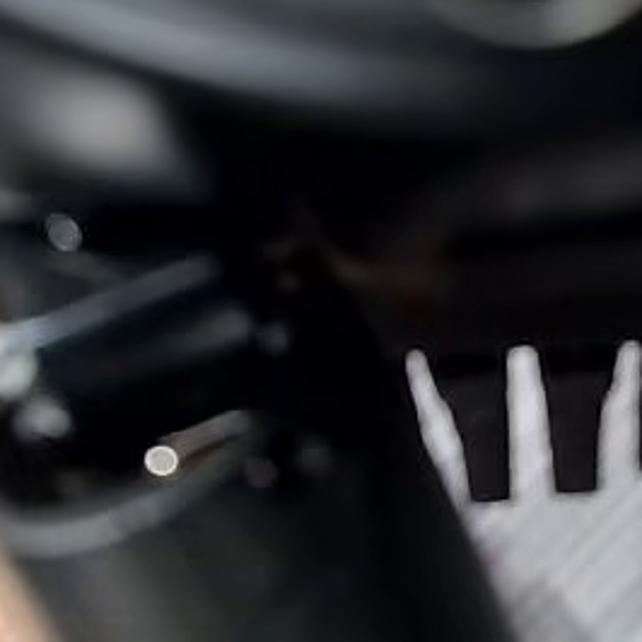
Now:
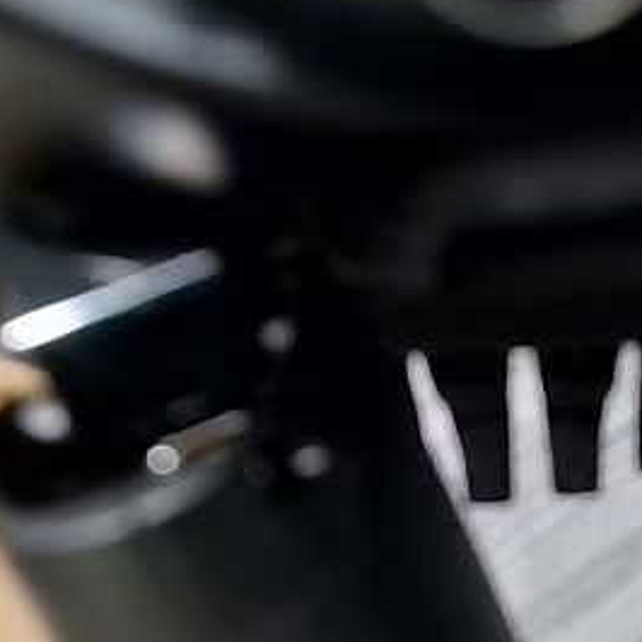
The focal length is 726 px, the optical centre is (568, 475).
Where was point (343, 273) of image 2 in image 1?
on the gripper
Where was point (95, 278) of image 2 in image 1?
moved
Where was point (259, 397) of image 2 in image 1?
on the gripper
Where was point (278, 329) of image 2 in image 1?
on the gripper
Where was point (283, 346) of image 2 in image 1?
on the gripper
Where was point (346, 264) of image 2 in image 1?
on the gripper
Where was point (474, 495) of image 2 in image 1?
on the gripper
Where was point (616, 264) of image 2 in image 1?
on the gripper
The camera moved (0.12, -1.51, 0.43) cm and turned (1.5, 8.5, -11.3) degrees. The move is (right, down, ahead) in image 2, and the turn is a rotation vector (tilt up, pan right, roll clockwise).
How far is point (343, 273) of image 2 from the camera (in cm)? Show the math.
In image 1: it moves with the camera, so can't triangulate
Depth by eye ≈ 6.8 cm
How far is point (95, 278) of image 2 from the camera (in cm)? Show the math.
In image 1: it moved, so can't triangulate
Depth by eye ≈ 6.7 cm
